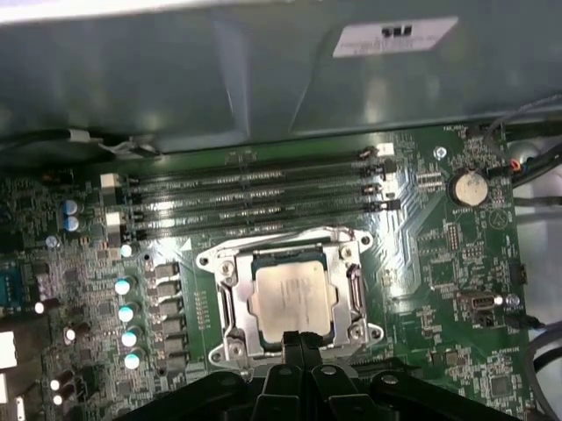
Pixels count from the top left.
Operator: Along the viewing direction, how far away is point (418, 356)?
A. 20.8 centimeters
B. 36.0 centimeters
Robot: A. 20.8 centimeters
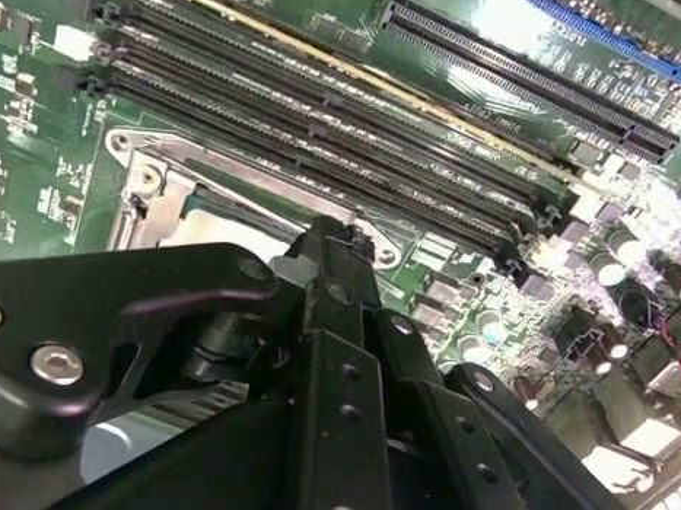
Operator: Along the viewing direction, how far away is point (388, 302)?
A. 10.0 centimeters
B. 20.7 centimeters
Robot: B. 20.7 centimeters
